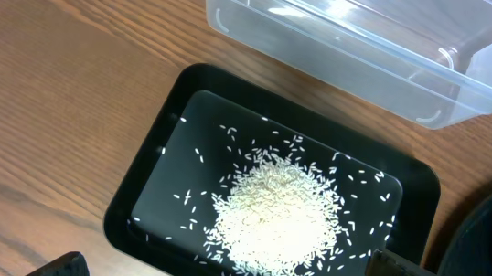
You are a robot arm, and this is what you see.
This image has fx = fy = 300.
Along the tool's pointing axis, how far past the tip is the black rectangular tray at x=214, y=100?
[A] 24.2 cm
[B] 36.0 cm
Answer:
[A]
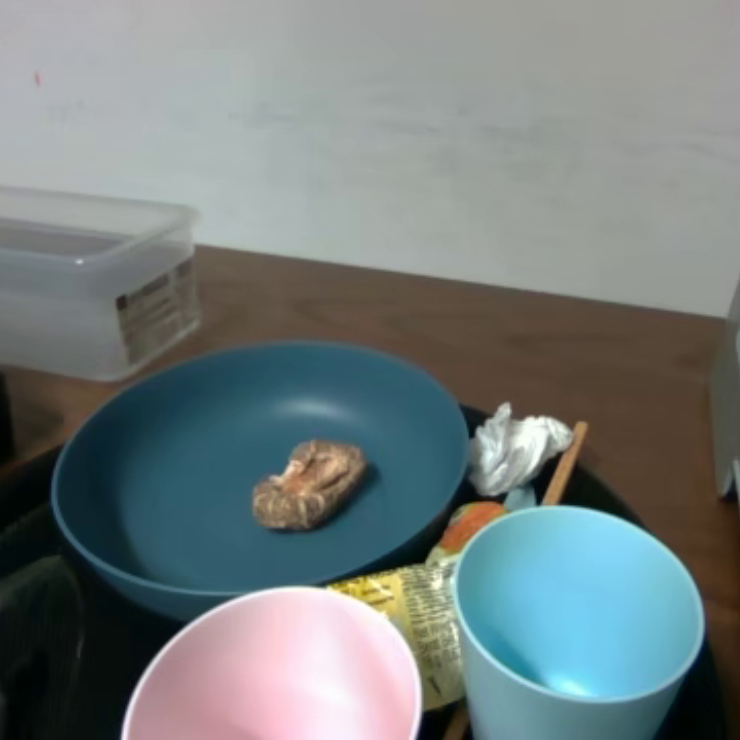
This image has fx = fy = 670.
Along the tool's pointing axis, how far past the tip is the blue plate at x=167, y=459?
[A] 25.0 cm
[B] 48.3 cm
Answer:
[A]
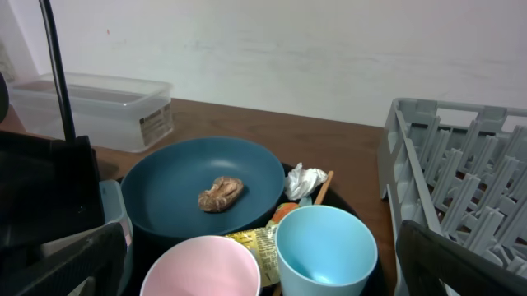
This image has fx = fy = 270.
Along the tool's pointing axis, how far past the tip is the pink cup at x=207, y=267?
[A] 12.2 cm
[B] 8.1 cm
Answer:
[B]
